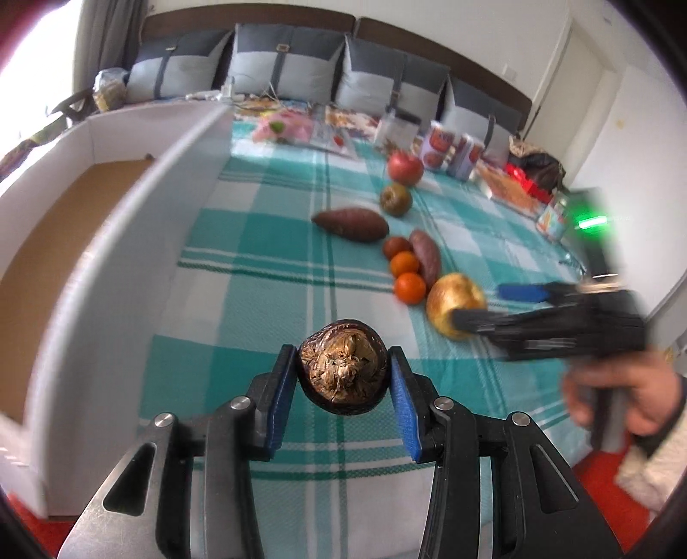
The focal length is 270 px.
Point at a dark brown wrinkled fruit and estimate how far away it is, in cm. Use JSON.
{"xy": [342, 372], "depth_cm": 9.4}
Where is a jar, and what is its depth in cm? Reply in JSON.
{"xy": [436, 146], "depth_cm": 50.2}
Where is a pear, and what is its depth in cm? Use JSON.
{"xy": [451, 301], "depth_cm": 22.4}
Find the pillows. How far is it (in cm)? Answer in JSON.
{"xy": [284, 65], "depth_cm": 88.0}
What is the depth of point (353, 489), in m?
0.142
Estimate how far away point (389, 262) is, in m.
0.299
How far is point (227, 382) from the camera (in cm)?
17.2
